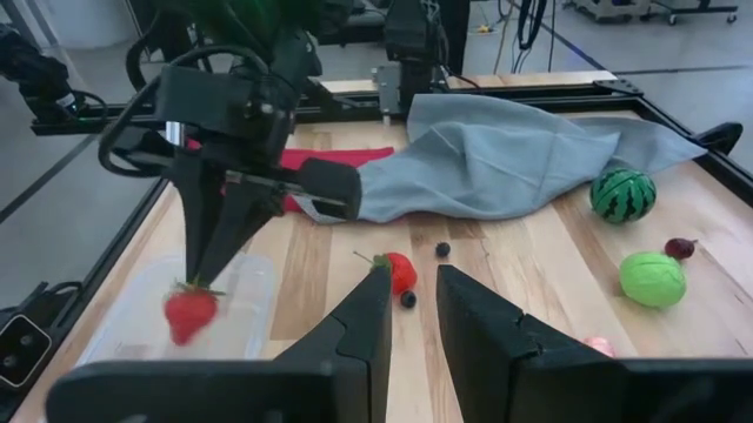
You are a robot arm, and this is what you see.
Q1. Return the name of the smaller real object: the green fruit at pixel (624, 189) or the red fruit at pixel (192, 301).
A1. the red fruit

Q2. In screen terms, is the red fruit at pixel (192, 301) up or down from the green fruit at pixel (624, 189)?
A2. down

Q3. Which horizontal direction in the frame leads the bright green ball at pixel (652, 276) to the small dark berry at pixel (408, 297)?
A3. left

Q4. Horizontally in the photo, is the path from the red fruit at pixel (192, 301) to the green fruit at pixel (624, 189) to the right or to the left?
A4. right

